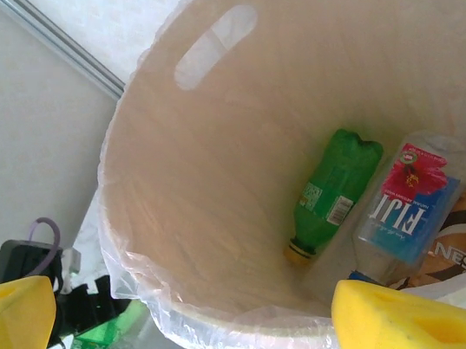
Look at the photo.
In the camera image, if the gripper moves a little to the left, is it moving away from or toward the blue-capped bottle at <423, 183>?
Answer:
away from
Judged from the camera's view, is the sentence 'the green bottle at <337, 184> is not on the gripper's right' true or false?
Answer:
false
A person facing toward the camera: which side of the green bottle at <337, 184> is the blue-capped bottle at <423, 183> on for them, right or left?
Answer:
left
